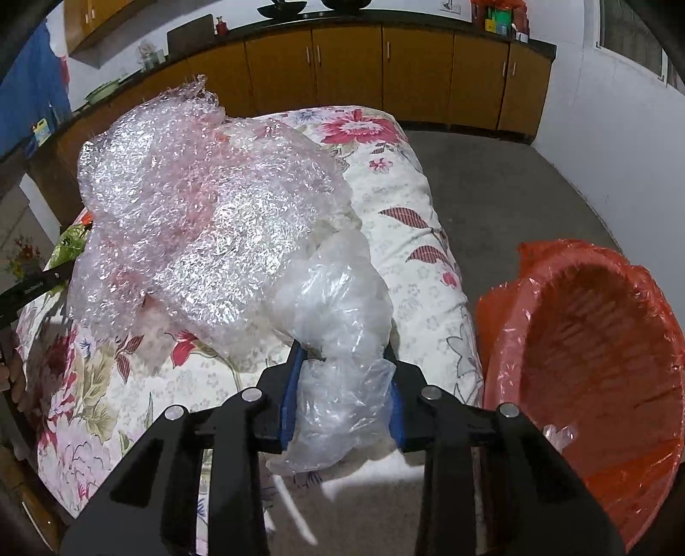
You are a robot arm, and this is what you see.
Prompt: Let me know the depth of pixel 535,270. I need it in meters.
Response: 0.15 meters

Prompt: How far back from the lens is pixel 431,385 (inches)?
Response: 3 inches

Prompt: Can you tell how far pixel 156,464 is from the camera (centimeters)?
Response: 4 centimeters

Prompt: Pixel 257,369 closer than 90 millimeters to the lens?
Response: No

